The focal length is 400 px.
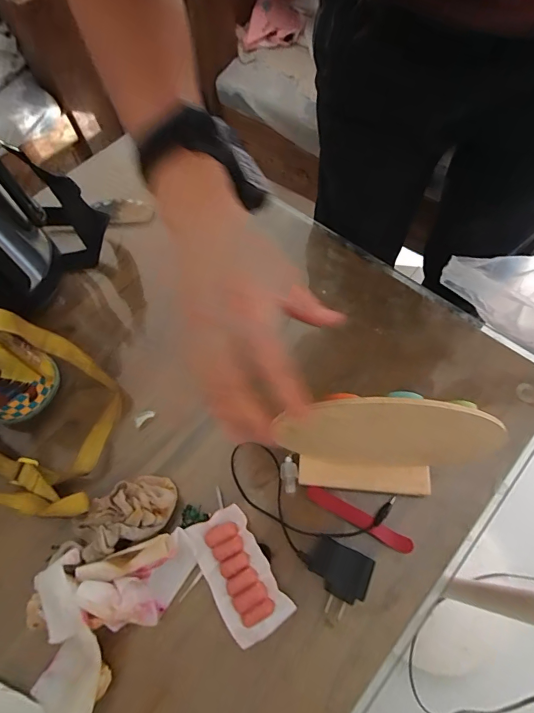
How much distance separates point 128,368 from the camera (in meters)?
0.522

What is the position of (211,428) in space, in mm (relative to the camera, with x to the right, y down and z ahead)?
(-66, 86, 472)

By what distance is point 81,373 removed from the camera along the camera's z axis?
1.686ft

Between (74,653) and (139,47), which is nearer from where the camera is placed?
(139,47)

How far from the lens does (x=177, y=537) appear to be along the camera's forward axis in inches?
15.90

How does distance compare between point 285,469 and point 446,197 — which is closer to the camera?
point 285,469

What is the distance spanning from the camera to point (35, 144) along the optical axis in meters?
1.040

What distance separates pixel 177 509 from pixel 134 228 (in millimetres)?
420

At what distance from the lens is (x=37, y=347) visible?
45.9cm

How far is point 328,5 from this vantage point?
42.3cm

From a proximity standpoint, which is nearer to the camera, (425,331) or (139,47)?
(139,47)

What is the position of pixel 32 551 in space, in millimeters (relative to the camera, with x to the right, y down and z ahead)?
(-251, 209, 426)

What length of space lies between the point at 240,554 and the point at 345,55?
51.5cm

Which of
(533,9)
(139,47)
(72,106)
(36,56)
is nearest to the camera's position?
(139,47)

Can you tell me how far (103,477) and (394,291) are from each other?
1.422 ft

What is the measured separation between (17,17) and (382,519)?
122.7cm

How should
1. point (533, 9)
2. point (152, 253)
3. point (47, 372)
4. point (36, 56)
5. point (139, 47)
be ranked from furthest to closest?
point (36, 56) → point (152, 253) → point (47, 372) → point (533, 9) → point (139, 47)

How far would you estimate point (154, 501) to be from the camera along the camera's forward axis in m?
0.413

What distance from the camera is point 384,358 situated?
499 millimetres

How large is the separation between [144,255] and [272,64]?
0.673m

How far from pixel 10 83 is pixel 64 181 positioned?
2.628 ft

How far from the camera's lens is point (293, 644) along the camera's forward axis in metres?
0.383

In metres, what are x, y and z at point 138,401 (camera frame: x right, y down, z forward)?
(-0.162, 0.057, 0.501)
